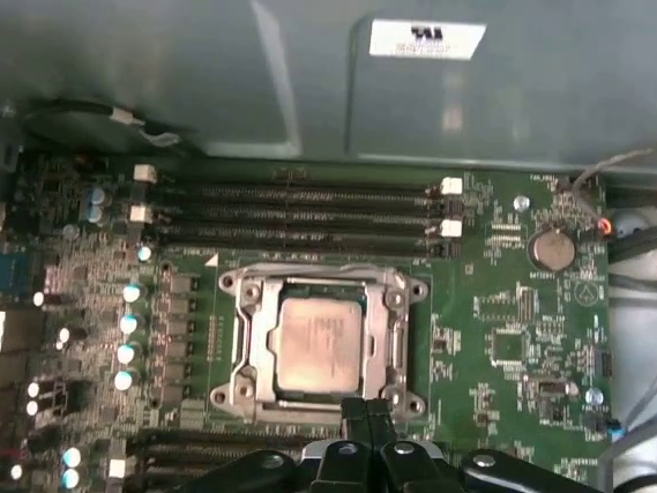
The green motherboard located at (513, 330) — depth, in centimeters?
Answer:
About 22.4 cm.
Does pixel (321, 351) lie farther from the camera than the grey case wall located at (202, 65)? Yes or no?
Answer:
Yes.
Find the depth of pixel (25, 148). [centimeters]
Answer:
About 23.3 cm.
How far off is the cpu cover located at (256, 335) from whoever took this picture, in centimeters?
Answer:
About 22.0 cm.
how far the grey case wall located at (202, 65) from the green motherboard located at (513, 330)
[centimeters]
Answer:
About 18.3 cm.
